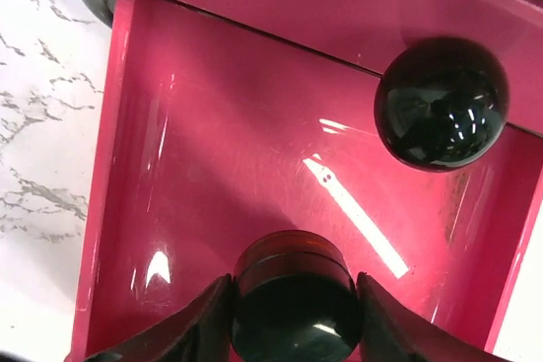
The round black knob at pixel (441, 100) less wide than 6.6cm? yes
